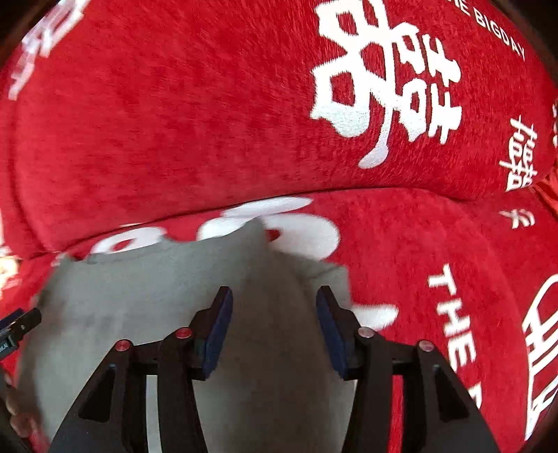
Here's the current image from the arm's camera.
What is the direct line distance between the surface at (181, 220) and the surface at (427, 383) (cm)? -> Somewhere around 27.1cm.
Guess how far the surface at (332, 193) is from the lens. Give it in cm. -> The surface at (332, 193) sits about 24.5cm away.
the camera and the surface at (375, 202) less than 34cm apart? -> yes
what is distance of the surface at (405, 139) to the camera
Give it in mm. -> Roughly 164mm.
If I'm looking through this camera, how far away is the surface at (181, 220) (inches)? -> The depth is 9.8in.
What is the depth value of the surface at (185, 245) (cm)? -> Close to 21.1cm.
